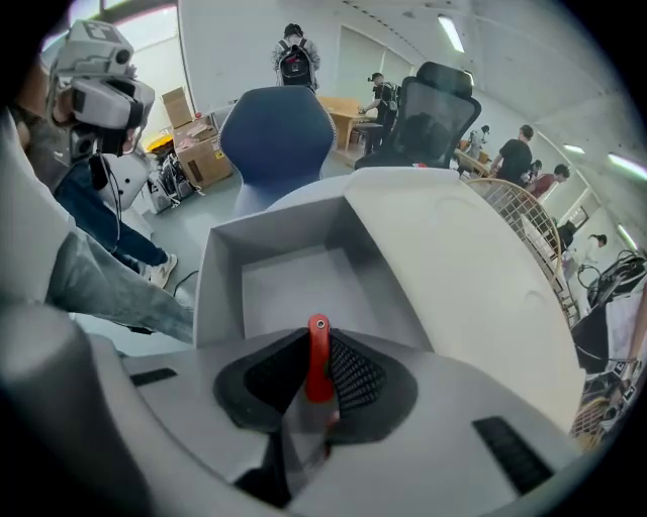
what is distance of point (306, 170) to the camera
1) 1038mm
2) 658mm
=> 2
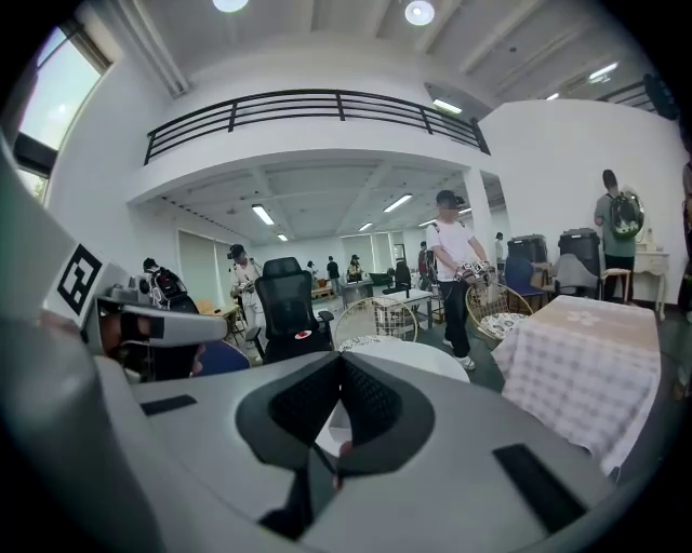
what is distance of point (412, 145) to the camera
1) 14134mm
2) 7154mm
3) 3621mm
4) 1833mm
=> 4
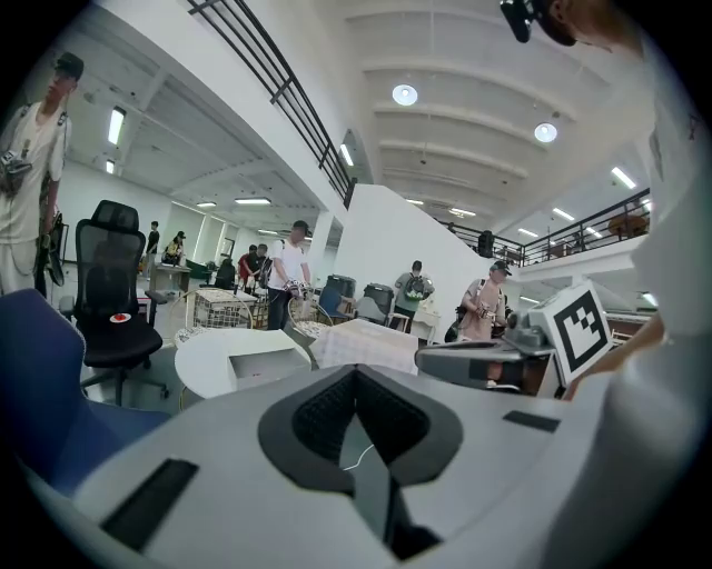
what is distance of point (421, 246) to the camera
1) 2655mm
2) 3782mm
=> 2
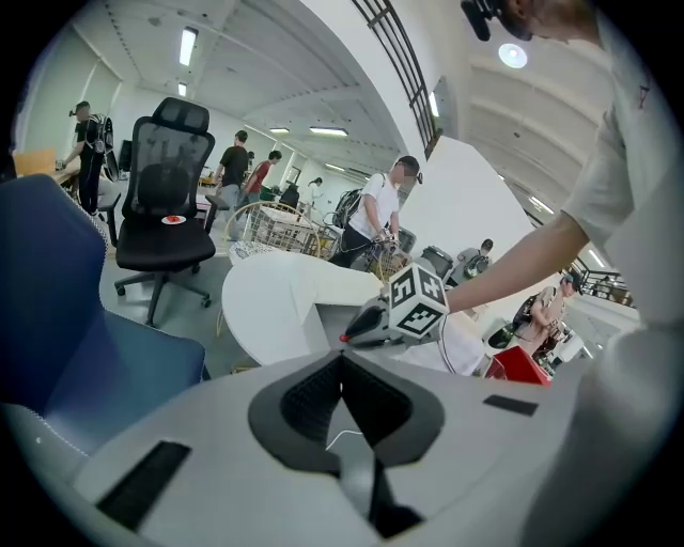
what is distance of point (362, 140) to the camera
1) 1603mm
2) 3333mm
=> 2
